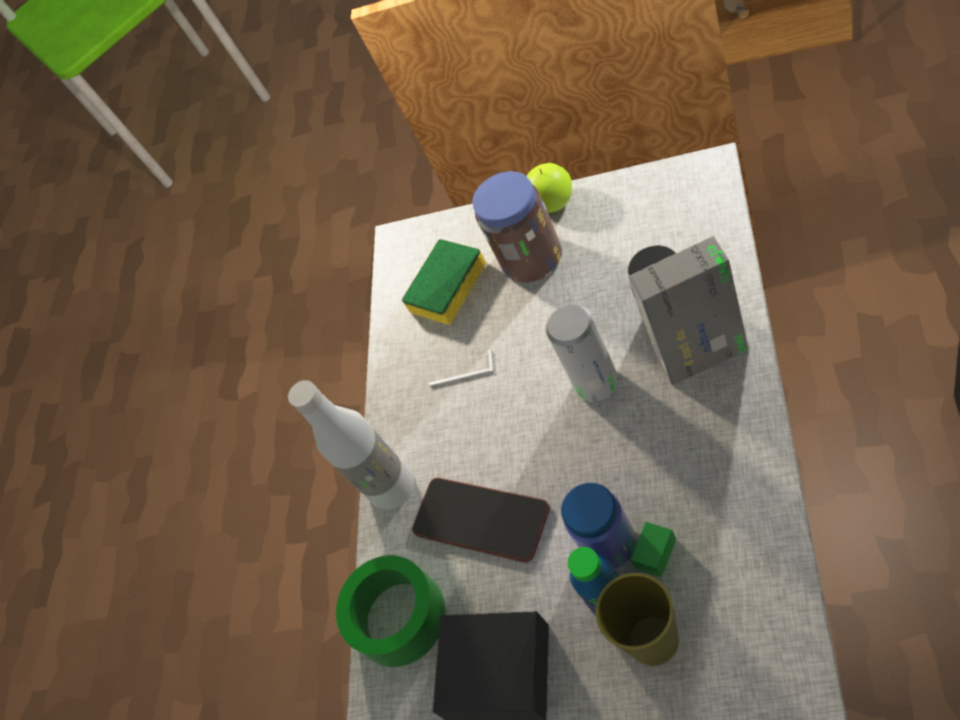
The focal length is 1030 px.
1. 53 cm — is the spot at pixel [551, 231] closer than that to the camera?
no
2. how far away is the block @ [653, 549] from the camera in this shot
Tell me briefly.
The camera is 105.2 cm from the block @ [653, 549].
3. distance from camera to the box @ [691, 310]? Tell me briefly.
Close to 107.1 cm.
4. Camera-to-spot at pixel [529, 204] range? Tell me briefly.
Depth: 121.5 cm.
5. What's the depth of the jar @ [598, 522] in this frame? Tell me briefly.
It's roughly 100.6 cm from the lens.
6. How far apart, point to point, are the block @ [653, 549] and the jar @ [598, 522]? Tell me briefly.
Approximately 8.4 cm.
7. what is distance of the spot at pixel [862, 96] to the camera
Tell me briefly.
Approximately 231.9 cm.
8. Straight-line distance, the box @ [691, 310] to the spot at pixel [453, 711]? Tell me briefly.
I'd say 47.1 cm.
